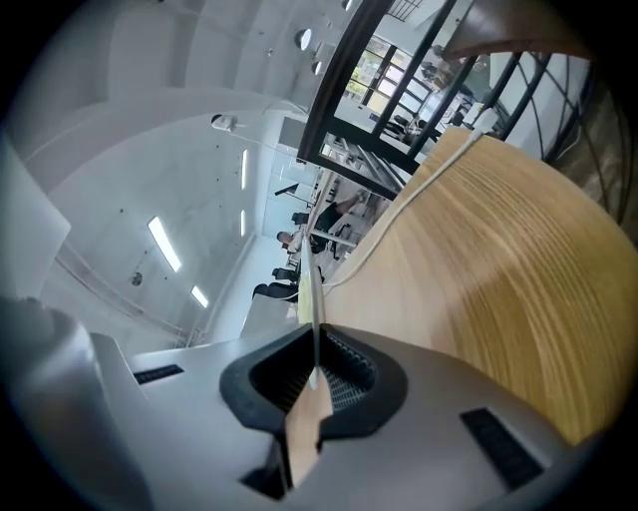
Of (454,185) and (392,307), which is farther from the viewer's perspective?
(392,307)

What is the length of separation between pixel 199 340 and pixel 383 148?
20.224ft

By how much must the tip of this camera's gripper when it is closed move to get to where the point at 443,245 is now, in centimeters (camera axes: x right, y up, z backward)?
(16.5, 6.5, -5.6)

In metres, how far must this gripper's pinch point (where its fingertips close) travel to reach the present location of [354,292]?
0.261

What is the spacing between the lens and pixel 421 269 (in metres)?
0.188

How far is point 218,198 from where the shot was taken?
4.386m

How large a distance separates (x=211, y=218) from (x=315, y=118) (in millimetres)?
5433

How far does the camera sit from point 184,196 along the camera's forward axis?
279.2cm

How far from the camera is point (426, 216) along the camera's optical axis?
201 mm

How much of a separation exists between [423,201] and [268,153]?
18.531 feet

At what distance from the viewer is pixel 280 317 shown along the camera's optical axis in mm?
616

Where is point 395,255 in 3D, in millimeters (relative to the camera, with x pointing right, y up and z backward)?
(133, -3, -250)

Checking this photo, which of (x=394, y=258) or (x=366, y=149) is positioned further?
(x=366, y=149)

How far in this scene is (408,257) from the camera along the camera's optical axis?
21.9 centimetres

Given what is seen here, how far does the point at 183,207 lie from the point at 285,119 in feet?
12.552

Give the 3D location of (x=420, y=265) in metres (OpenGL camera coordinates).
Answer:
(0.143, -0.016, -0.192)

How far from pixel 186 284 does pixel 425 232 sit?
5659 millimetres

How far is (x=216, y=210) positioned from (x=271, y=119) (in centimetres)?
347.6

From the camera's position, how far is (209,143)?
2829 millimetres

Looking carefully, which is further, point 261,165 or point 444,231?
point 261,165

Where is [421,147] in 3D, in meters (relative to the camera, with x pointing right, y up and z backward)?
(0.422, 0.447, -0.481)

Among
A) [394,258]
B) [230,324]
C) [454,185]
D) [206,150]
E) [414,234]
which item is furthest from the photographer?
[230,324]

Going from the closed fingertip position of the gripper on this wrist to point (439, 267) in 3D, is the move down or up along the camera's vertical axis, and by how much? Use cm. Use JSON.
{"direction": "up", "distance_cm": 3.6}

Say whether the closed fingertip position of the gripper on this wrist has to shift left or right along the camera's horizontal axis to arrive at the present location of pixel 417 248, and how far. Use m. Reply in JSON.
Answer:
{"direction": "right", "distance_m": 0.154}

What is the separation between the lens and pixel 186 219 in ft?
10.294

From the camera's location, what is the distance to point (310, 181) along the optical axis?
16.444 ft

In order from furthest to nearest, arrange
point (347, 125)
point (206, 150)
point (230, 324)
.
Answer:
point (230, 324) → point (206, 150) → point (347, 125)
